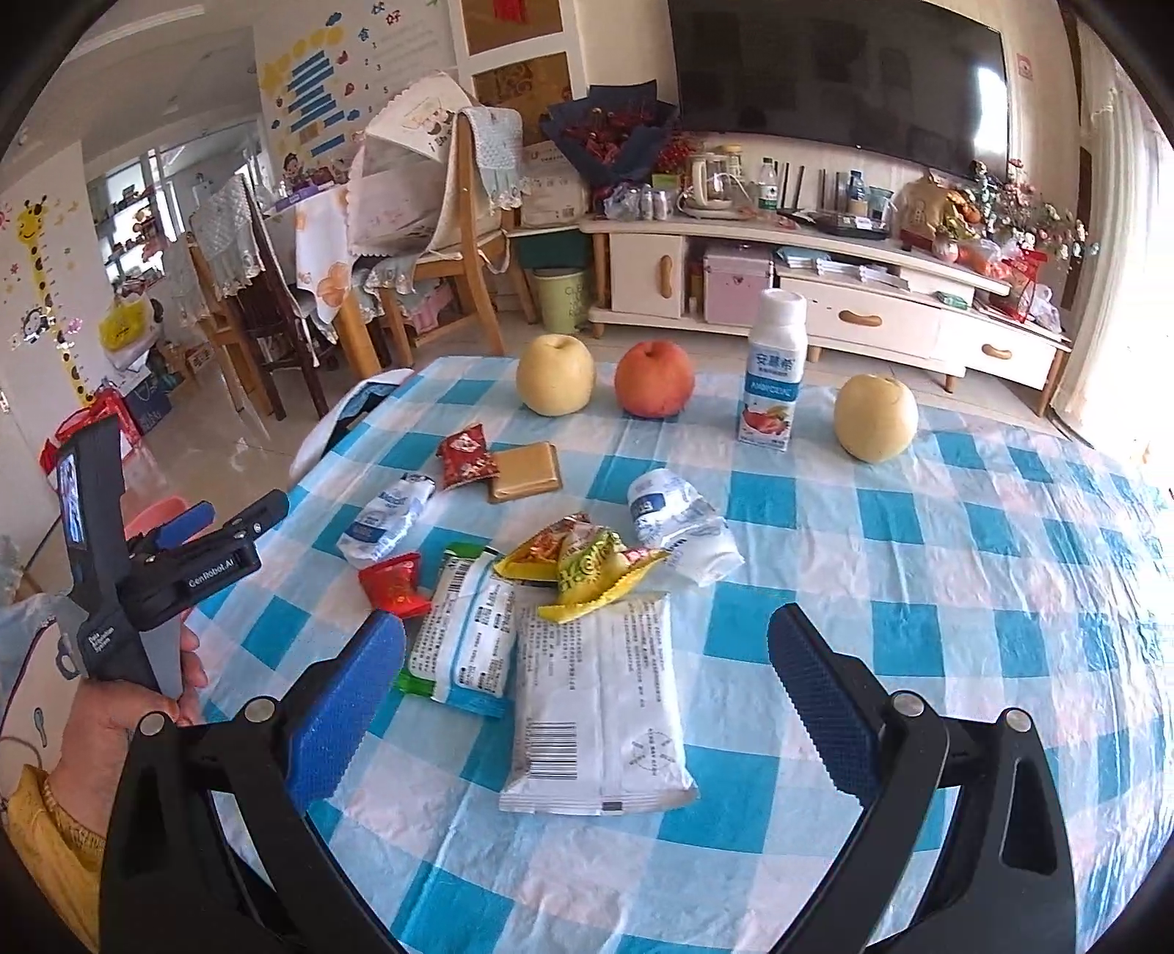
Prompt: Suppose a lens blur is added that grows stronger with distance from the camera. Which of the red apple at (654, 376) or the white wrapper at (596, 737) would be less blurred?
Response: the white wrapper

Prompt: Cropping in from just one edge, from which edge, bottom or top, would the red apple survive longer than the white wrapper?
Response: bottom

Prompt: Reading the photo row by row from the bottom, which of the red apple or the white wrapper would you reach first?
Response: the white wrapper

